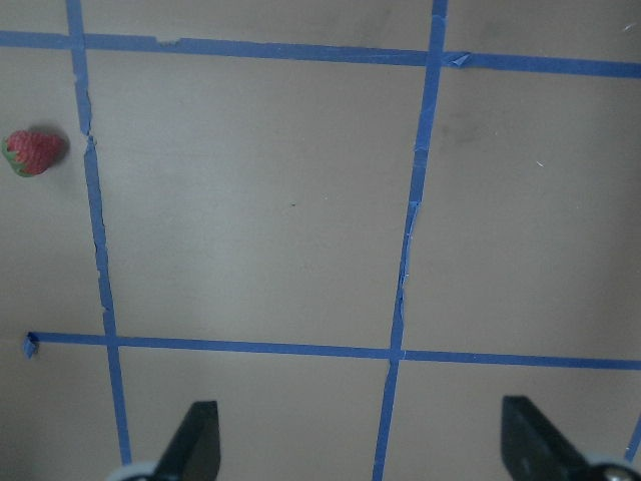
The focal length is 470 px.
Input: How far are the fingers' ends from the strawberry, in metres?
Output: 0.293
